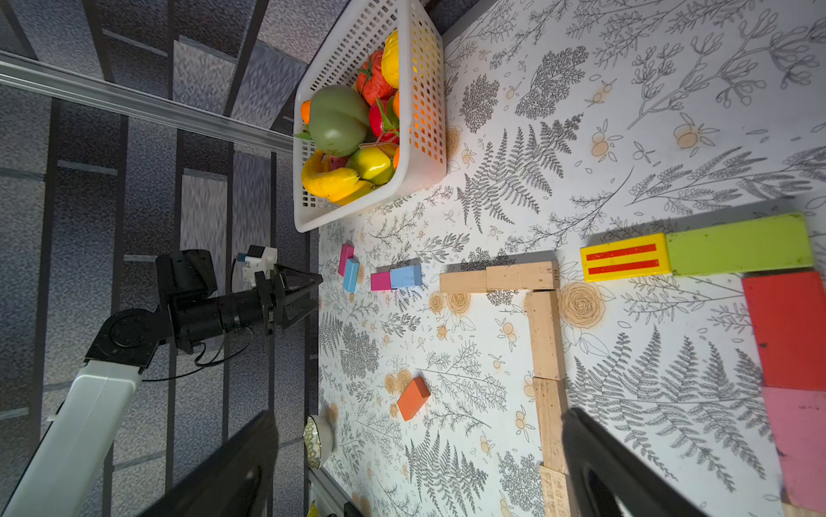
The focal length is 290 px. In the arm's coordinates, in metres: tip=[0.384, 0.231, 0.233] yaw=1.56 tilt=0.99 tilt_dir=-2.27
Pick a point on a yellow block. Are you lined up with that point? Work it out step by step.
Yellow block: pixel (632, 257)
Spot straight below the gripper: (626, 346)
Gap right in the image ≈ 0.012 m
Gap up in the image ≈ 0.066 m
Image right, in the arm's axes = (cos(yaw), sin(yaw)) = (cos(1.56), sin(1.56)) = (0.011, 1.000)
Image up, in the arm's axes = (-sin(yaw), cos(yaw)) = (-1.000, 0.011)
Move = gap right * image right + gap up * image up = 0.012 * (0.011, 1.000) + 0.066 * (-1.000, 0.011) = (-0.066, 0.013) m
Goal = tip + move = (0.384, 0.231) + (-0.066, 0.013) = (0.318, 0.244) m
Length of the move = sqrt((-0.066)^2 + 0.013^2) = 0.067 m
Lined up (within 0.02 m)? 0.067 >= 0.02, so no
